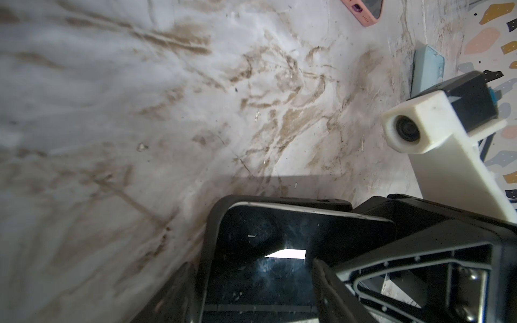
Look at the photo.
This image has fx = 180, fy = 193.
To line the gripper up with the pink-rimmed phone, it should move ten centimetres to the right and thirteen centimetres up.
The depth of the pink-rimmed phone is sixteen centimetres.
